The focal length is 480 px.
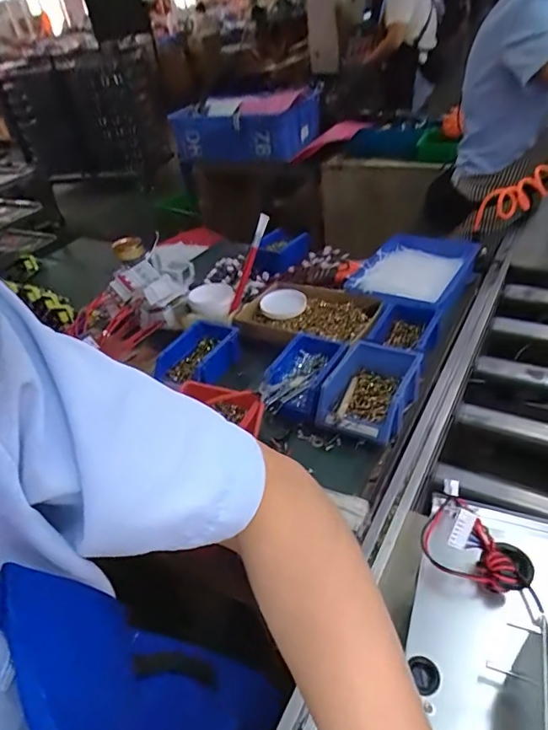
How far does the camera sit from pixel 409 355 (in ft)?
2.688

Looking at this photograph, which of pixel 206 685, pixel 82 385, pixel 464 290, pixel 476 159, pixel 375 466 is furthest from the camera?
pixel 476 159

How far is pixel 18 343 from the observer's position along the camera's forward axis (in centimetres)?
22.6

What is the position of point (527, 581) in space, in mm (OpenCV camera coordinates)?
(212, 181, 402)

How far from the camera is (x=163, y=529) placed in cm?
25.8

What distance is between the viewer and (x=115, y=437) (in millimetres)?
247

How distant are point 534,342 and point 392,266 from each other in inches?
13.82

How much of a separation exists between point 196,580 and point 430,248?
0.880 m

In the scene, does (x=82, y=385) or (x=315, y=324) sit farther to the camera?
(x=315, y=324)

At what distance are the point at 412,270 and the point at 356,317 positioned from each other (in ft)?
0.793

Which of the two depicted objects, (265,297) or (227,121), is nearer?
(265,297)

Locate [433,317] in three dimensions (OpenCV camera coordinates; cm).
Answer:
(30.9, -9.2, 93.0)

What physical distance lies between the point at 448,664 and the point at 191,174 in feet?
7.604

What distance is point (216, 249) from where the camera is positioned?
145.8 cm

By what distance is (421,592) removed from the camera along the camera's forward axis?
0.430m

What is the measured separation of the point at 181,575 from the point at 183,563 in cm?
2.4

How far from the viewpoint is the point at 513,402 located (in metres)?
1.166

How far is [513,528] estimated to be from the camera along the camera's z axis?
17.75 inches

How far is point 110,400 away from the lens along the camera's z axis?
248mm

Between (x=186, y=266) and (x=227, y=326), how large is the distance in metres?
0.366

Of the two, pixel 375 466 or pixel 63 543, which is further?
pixel 375 466

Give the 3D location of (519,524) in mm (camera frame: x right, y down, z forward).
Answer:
(228, 148, 446)

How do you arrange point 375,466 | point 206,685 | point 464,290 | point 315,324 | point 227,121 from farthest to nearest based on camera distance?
1. point 227,121
2. point 464,290
3. point 315,324
4. point 375,466
5. point 206,685
